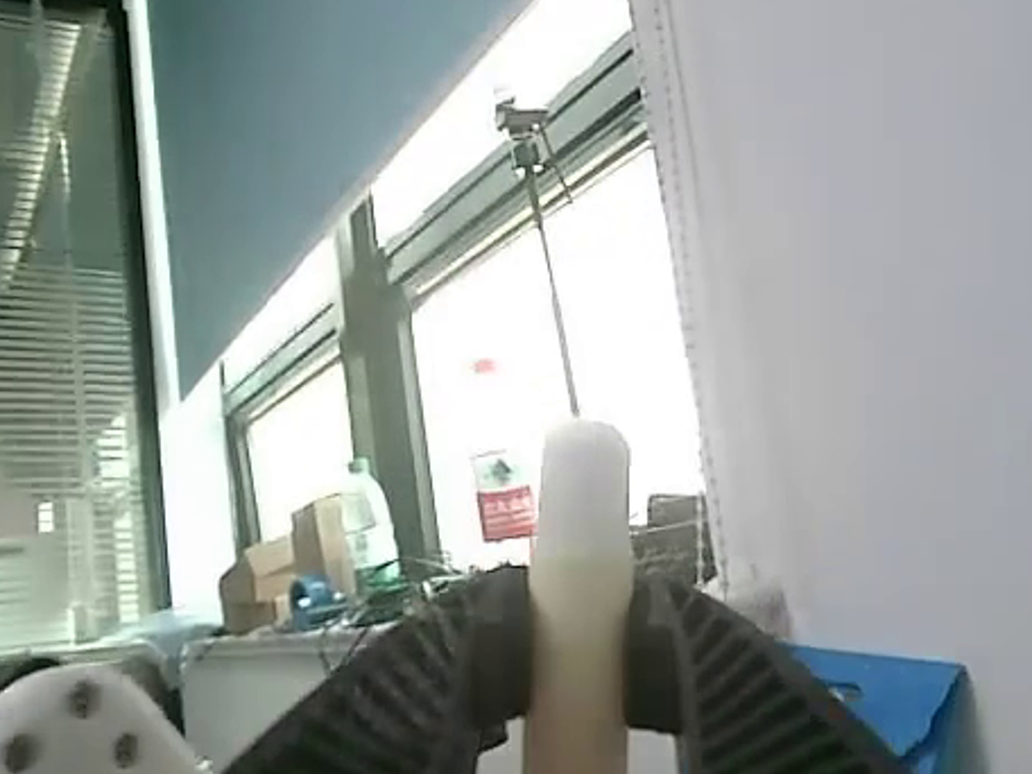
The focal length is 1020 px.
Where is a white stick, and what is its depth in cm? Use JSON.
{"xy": [580, 575], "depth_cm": 12.4}
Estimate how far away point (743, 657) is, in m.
0.108
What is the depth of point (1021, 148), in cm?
53.2
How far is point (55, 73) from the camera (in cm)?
257.1
